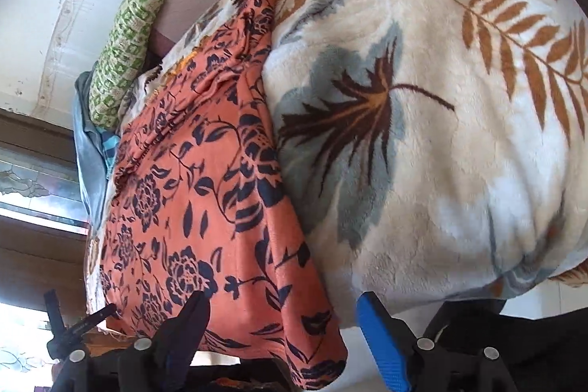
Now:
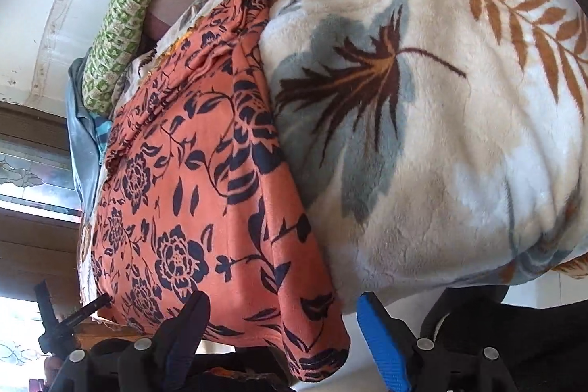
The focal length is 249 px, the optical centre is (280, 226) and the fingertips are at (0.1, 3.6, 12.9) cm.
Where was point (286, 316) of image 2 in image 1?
[288, 331]
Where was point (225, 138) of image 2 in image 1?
[232, 167]
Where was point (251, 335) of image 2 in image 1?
[257, 347]
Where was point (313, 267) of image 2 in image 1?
[312, 289]
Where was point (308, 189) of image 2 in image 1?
[308, 219]
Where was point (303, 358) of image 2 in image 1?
[304, 368]
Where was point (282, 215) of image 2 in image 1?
[285, 244]
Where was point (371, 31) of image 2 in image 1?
[367, 63]
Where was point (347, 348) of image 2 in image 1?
[344, 359]
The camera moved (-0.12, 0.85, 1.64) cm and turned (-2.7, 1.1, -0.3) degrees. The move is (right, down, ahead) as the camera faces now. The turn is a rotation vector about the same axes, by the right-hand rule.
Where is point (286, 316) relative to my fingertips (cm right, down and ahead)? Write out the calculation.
Same point in image 1: (288, 331)
Lens distortion: small
Without the rotation = (288, 331) rotated by (2.7, -1.1, 0.3) degrees = (283, 317)
Shift in x = 283 − 286 = -3 px, too small to triangulate
Depth by eye ≈ 13.3 cm
Right of the camera ≈ 0.3 cm
Down from the camera ≈ 5.0 cm
From the fingertips = (right, down, depth) − fingertips = (0.3, 5.0, 13.3) − (0.1, 3.6, 12.9) = (0.2, 1.4, 0.4) cm
Would closing now pinch that exact spot? maybe
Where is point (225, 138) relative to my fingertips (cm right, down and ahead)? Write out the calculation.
Same point in image 1: (232, 167)
Lens distortion: too large to triangulate
Depth by eye ≈ 16.6 cm
Right of the camera ≈ -3.9 cm
Down from the camera ≈ -6.3 cm
From the fingertips = (right, down, depth) − fingertips = (-3.9, -6.3, 16.6) − (0.1, 3.6, 12.9) = (-4.0, -9.9, 3.7) cm
Would closing now pinch that exact spot? no
